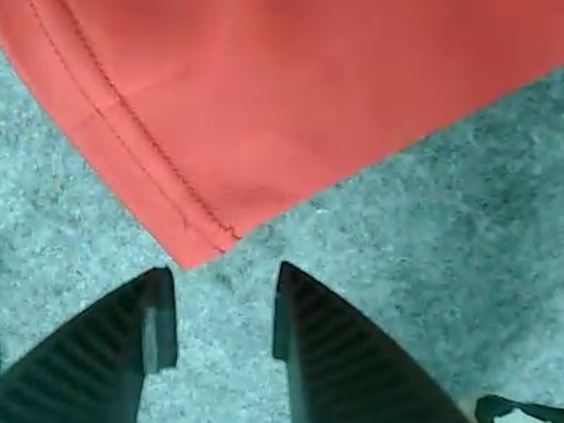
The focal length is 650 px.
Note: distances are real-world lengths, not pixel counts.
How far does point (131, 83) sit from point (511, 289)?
0.467 ft

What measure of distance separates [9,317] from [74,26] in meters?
0.099

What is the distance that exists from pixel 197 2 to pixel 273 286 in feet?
0.308

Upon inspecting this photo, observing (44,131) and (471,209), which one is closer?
(44,131)

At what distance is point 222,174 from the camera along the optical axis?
0.610 ft

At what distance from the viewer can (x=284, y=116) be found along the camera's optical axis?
18.1cm

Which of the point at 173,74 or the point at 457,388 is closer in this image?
the point at 173,74

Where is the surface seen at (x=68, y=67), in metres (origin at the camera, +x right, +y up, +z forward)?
(-0.056, 0.038, 0.165)

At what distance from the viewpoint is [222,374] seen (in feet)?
0.747

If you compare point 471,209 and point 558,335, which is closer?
point 471,209

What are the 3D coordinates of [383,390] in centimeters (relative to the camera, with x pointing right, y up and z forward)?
(1.4, -2.5, 9.7)

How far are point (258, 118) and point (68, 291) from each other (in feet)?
0.274

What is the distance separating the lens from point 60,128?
0.576 ft

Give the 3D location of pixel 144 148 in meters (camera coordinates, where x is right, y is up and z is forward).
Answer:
(-0.038, 0.017, 0.179)

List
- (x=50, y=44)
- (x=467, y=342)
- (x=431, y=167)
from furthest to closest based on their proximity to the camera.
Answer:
(x=467, y=342)
(x=431, y=167)
(x=50, y=44)

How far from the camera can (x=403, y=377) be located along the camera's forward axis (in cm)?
10.0

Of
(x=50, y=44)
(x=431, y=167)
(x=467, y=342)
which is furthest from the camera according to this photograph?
(x=467, y=342)

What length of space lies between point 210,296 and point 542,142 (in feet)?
0.365

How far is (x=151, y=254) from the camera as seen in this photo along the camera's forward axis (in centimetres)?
20.2

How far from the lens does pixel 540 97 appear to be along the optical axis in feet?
0.641

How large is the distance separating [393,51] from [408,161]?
0.036 m

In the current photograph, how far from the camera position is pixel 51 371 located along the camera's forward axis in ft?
0.321

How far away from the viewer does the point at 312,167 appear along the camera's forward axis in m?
0.190
